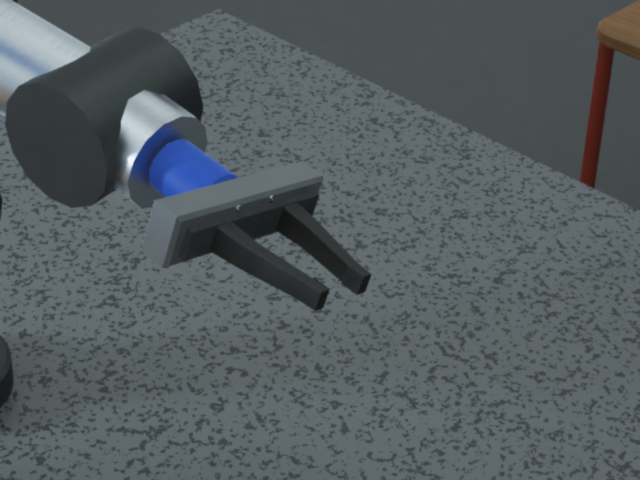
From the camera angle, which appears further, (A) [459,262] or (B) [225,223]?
(A) [459,262]

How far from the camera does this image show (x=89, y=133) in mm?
1090

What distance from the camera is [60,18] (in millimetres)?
3635

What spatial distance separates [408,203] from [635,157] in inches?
63.00

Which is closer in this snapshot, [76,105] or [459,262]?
[76,105]

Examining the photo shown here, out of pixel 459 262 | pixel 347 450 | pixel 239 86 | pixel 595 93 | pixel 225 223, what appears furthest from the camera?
pixel 595 93

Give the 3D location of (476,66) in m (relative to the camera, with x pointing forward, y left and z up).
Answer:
(3.486, -0.351, 0.389)

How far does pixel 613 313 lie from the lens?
1531mm

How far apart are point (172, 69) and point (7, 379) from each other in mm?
392

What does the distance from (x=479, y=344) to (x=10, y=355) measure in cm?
43.9

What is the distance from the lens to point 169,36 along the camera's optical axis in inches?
78.36

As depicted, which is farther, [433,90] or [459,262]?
[433,90]

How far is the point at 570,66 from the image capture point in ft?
11.470

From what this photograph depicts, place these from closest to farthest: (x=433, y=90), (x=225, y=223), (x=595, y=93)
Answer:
(x=225, y=223)
(x=595, y=93)
(x=433, y=90)

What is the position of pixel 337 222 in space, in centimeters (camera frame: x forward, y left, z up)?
(165.1, -1.9, 1.9)

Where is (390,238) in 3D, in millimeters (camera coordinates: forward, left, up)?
(1629, -74, 2)

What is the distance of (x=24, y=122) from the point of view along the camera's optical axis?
1127 millimetres

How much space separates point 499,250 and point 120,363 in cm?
42.0

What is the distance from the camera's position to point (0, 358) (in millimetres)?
1399

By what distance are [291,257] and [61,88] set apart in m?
0.544

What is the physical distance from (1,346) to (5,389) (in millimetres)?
43

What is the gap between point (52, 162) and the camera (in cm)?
113.0

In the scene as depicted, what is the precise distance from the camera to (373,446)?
1.366 m
